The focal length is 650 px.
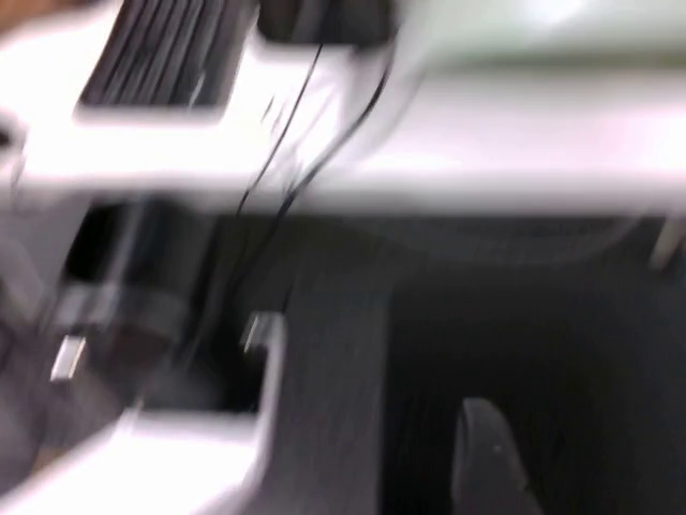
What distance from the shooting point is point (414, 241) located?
0.56 meters

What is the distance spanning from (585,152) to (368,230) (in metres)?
0.20

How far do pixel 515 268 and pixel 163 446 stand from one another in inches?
12.01

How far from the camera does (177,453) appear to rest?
17.78 inches

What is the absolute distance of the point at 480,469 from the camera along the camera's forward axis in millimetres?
84

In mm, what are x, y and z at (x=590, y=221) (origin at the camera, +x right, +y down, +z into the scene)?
(217, -38, 554)

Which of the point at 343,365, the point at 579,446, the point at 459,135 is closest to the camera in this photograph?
the point at 579,446

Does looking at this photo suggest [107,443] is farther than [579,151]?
No

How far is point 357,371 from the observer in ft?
1.63

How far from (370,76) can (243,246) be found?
0.694 feet

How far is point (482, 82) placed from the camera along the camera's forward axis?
2.038 ft

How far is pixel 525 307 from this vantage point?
0.51 m

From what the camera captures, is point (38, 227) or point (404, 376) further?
point (38, 227)

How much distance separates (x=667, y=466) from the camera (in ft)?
1.39

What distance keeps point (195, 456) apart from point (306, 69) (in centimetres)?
38.5

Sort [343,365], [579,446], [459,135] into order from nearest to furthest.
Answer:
[579,446] < [343,365] < [459,135]

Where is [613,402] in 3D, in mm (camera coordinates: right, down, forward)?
(194, 95, 454)

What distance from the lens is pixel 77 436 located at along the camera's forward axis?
18.70 inches

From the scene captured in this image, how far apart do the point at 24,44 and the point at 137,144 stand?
244 mm

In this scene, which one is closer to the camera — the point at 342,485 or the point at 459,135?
the point at 342,485

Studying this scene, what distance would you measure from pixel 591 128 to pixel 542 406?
0.842 ft

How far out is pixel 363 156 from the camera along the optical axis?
1.893ft

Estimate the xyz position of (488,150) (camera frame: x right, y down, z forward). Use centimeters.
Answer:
(13.4, -10.0, 56.6)
